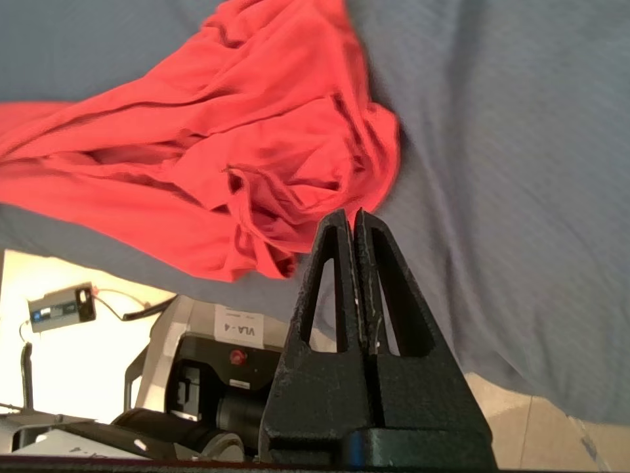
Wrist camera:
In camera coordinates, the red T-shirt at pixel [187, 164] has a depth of 14.0 inches.
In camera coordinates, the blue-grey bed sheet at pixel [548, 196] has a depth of 11.0 inches.
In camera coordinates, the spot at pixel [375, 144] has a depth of 11.9 inches.
